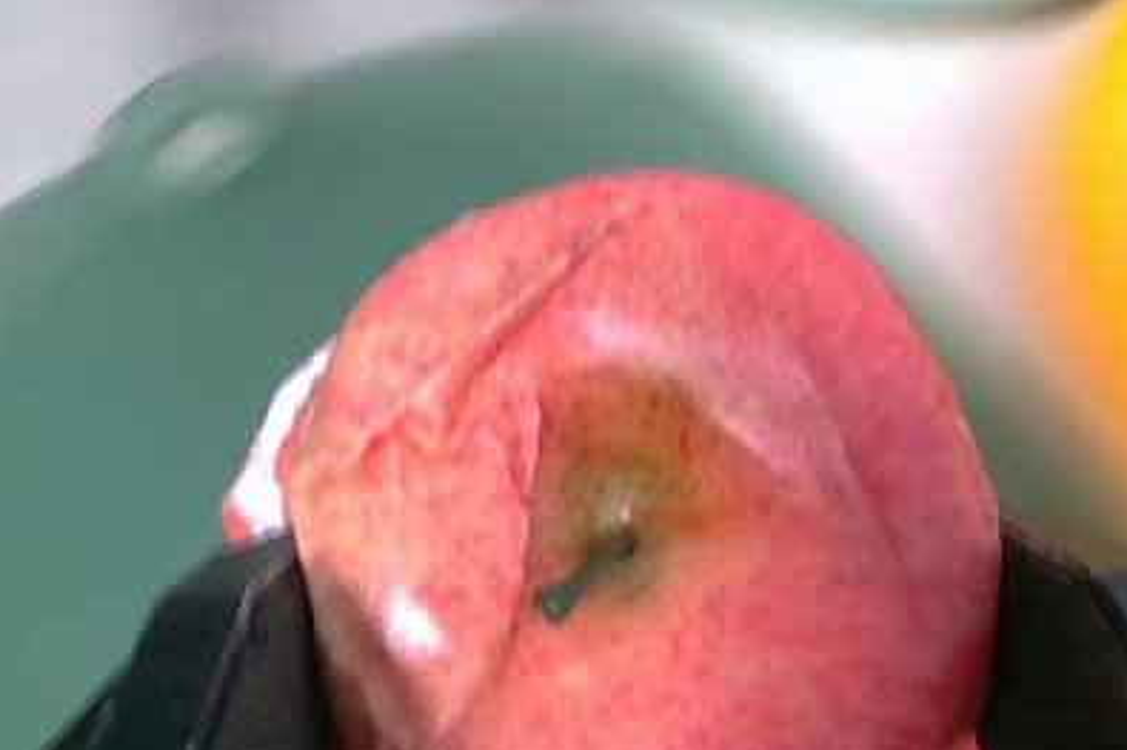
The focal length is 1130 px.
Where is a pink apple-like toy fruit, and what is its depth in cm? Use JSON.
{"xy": [629, 477], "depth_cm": 8.8}
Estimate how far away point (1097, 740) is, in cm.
7.2
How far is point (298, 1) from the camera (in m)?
0.251
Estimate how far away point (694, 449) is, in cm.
8.7
